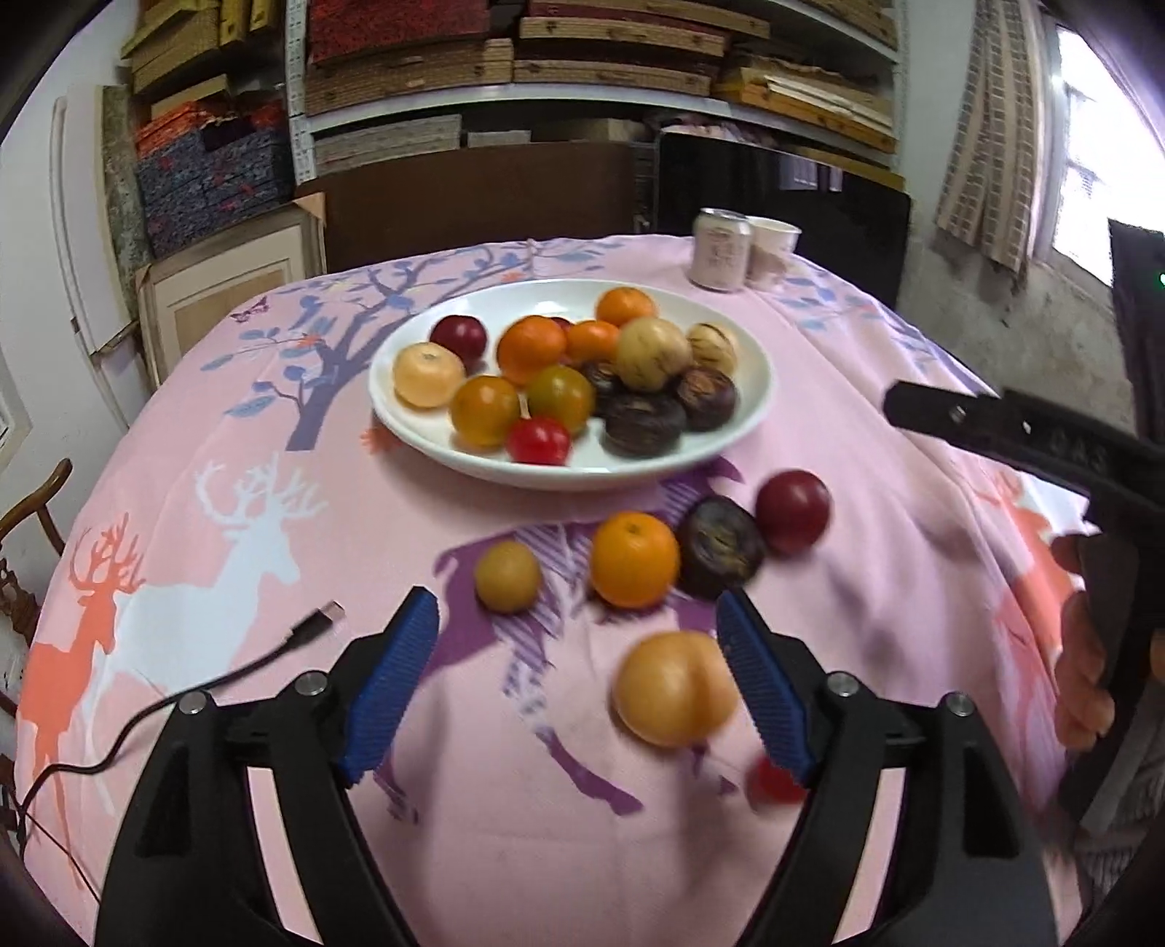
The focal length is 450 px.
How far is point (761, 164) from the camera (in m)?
0.909
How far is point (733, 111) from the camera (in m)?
0.901
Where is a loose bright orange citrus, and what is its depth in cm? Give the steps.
Location: (634, 559)
Endpoints: (634, 511), (634, 610)
Size in pixels = 610 - 511 = 99 px
Physical size ≈ 3.9 cm
Depth = focal length · physical size / size in pixels = 450 · 3.9 / 99 = 17.7 cm
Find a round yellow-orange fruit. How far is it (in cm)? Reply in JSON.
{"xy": [674, 689], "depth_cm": 12.8}
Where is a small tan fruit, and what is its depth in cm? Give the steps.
Location: (508, 576)
Endpoints: (498, 541), (517, 614)
Size in pixels = √((517 - 498)² + (614 - 541)²) = 75 px
Physical size ≈ 3.0 cm
Depth = focal length · physical size / size in pixels = 450 · 3.0 / 75 = 18.0 cm
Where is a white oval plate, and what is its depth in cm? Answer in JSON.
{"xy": [758, 379], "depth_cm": 25.4}
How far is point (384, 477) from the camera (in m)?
0.232
